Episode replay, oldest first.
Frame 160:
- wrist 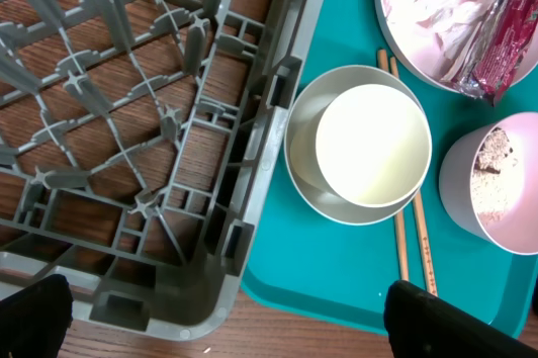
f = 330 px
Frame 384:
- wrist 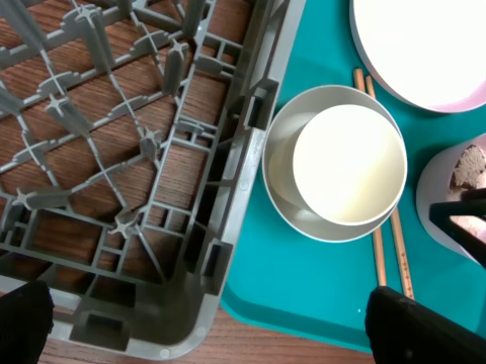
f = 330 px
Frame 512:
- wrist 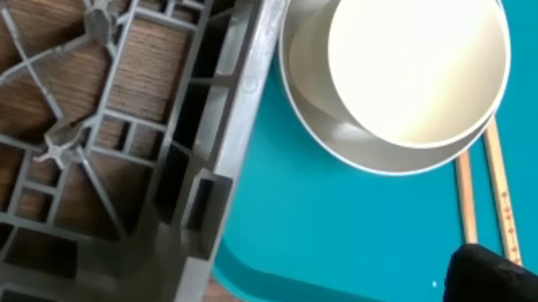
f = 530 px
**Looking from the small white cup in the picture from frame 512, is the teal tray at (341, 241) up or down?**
Down.

